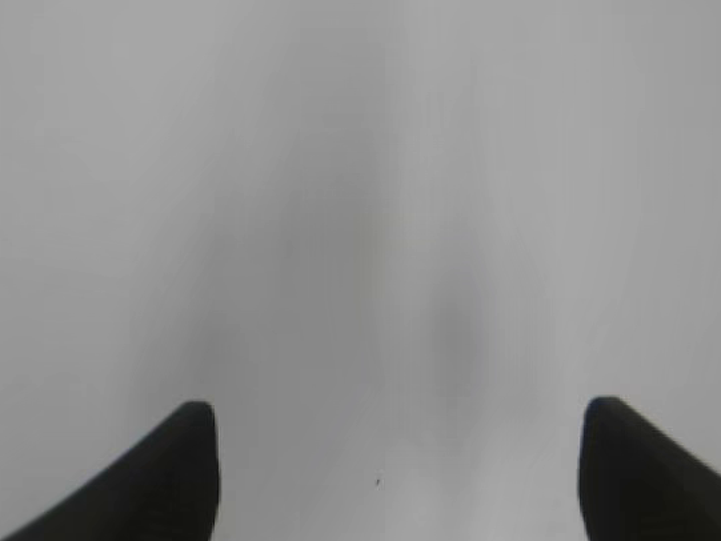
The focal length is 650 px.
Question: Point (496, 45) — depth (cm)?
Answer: 32.6 centimeters.

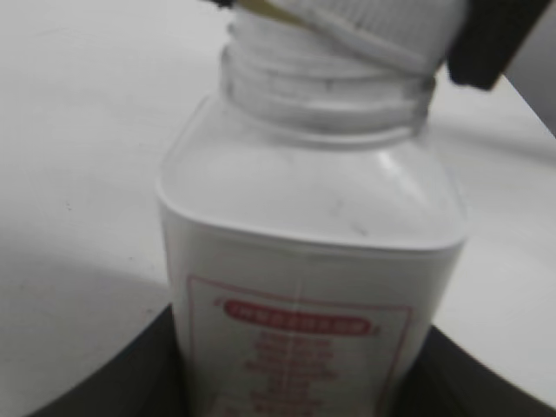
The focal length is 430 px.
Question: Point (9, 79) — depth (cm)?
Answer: 25.8 centimeters.

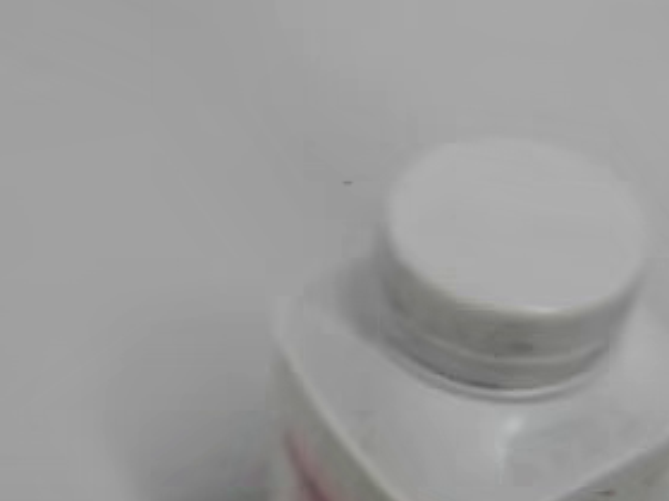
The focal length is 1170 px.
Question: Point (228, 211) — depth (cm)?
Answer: 34.2 centimeters.

